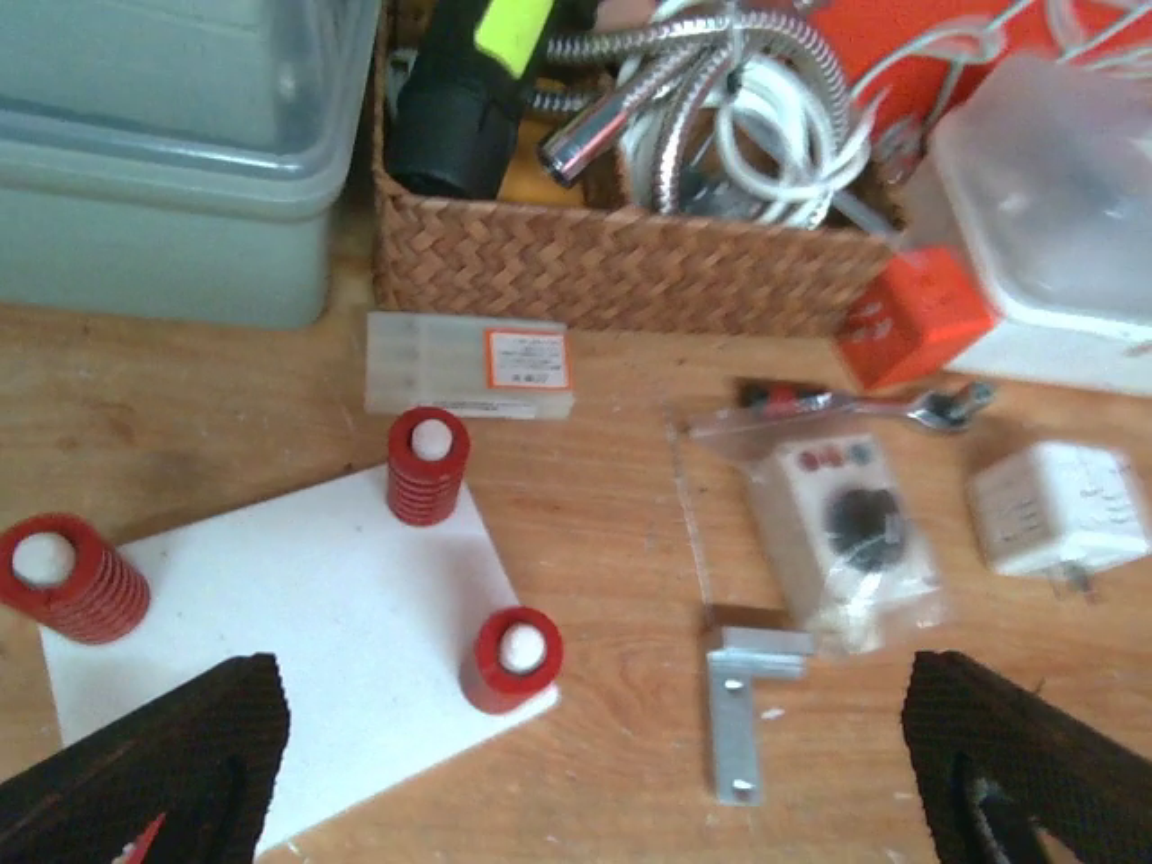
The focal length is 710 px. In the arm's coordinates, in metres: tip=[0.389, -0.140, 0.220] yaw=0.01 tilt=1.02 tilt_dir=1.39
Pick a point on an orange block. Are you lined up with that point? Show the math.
Orange block: pixel (922, 314)
Spot straight below the gripper: (449, 798)
Gap right in the image ≈ 0.221 m
Gap up in the image ≈ 0.230 m
Image right, in the arm's axes = (cos(yaw), sin(yaw)) = (cos(0.01), sin(0.01)) = (1.000, 0.010)
Image up, in the arm's axes = (-sin(yaw), cos(yaw)) = (-0.010, 1.000)
Move = gap right · image right + gap up · image up = 0.221 · (1.000, 0.010) + 0.230 · (-0.010, 1.000) = (0.219, 0.232) m
New position = tip + move = (0.389, -0.140) + (0.219, 0.232) = (0.608, 0.092) m
Distance to move = √(0.219² + 0.232²) = 0.319 m
Lined up (within 0.02 m)? 0.319 ≥ 0.02, so no
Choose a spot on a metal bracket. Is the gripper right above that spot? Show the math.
Metal bracket: pixel (746, 656)
Spot straight below the gripper: (449, 798)
Gap right in the image ≈ 0.122 m
Gap up in the image ≈ 0.057 m
Image right, in the arm's axes = (cos(yaw), sin(yaw)) = (cos(0.01), sin(0.01)) = (1.000, 0.010)
Image up, in the arm's axes = (-sin(yaw), cos(yaw)) = (-0.010, 1.000)
Move = gap right · image right + gap up · image up = 0.122 · (1.000, 0.010) + 0.057 · (-0.010, 1.000) = (0.121, 0.058) m
New position = tip + move = (0.389, -0.140) + (0.121, 0.058) = (0.510, -0.082) m
Distance to move = √(0.121² + 0.058²) = 0.134 m
Lined up (within 0.02 m)? 0.134 ≥ 0.02, so no
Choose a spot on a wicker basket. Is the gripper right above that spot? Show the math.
Wicker basket: pixel (625, 269)
Spot straight below the gripper: (449, 798)
Gap right in the image ≈ 0.054 m
Gap up in the image ≈ 0.219 m
Image right, in the arm's axes = (cos(yaw), sin(yaw)) = (cos(0.01), sin(0.01)) = (1.000, 0.010)
Image up, in the arm's axes = (-sin(yaw), cos(yaw)) = (-0.010, 1.000)
Move = gap right · image right + gap up · image up = 0.054 · (1.000, 0.010) + 0.219 · (-0.010, 1.000) = (0.052, 0.220) m
New position = tip + move = (0.389, -0.140) + (0.052, 0.220) = (0.441, 0.080) m
Distance to move = √(0.052² + 0.220²) = 0.226 m
Lined up (within 0.02 m)? 0.226 ≥ 0.02, so no
